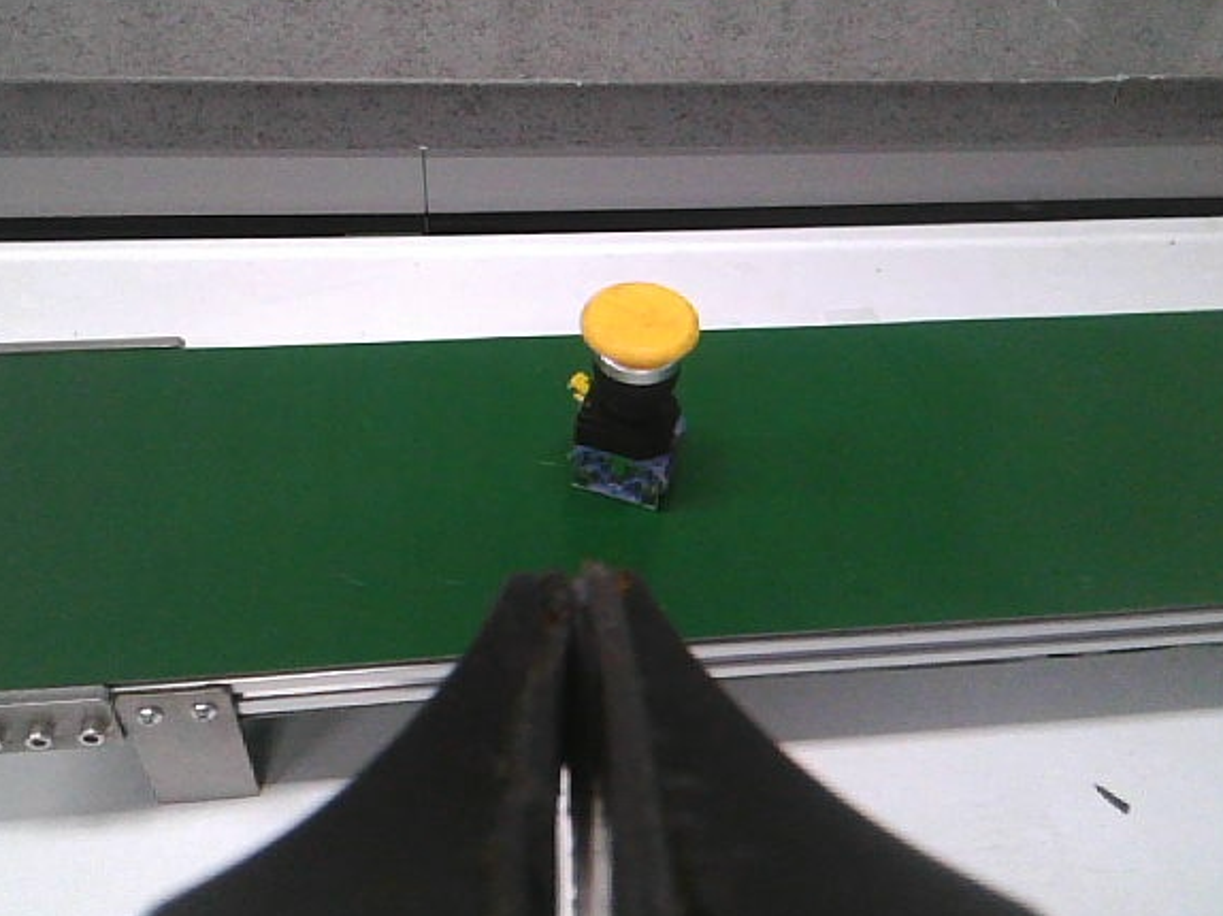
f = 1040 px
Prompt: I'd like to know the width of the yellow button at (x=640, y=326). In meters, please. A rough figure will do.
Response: Just about 0.04 meters.

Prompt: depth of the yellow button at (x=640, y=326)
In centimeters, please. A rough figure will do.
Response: The camera is 33 centimeters from the yellow button at (x=640, y=326).

